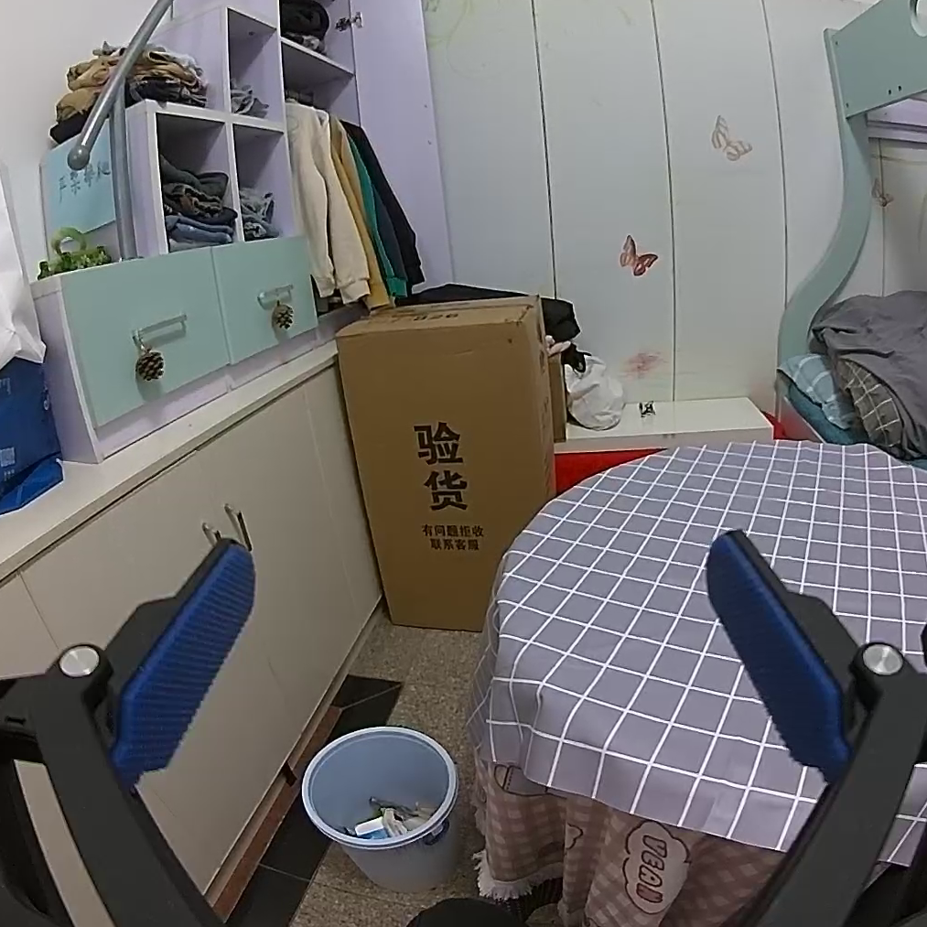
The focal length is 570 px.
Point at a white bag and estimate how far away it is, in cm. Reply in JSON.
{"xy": [598, 396], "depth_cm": 168.3}
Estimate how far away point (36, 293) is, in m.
0.66
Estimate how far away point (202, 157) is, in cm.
107.0
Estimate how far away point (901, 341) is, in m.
1.24
